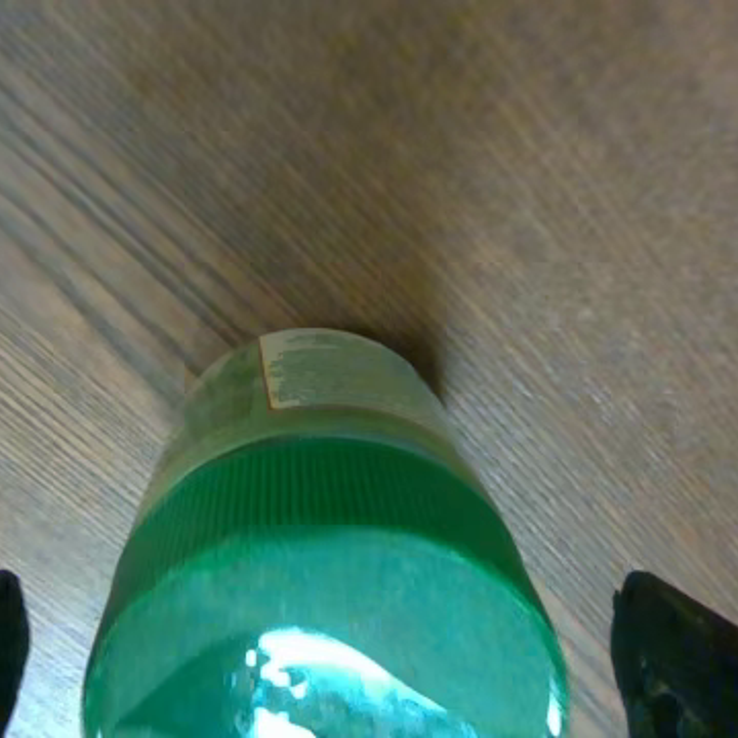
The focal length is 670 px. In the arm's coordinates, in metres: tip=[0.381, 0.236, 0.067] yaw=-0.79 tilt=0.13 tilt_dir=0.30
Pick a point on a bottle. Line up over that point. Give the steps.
Bottle: at (326, 611)
Spot straight below the gripper: (308, 611)
Offset right in the image ≈ 0.002 m
Offset up in the image ≈ 0.011 m
Image right, in the arm's axes = (cos(yaw), sin(yaw)) = (cos(-0.79), sin(-0.79)) = (0.704, -0.710)
Image up, in the arm's axes = (-sin(yaw), cos(yaw)) = (0.710, 0.704)
Move = offset right · image right + offset up · image up = 0.002 · (0.704, -0.710) + 0.011 · (0.710, 0.704) = (0.009, 0.006) m
Target = tip + move = (0.381, 0.236) + (0.009, 0.006) = (0.390, 0.242) m
Length of the move = √(0.009² + 0.006²) = 0.011 m
Already lined up (within 0.02 m)? 0.011 < 0.02, so yes
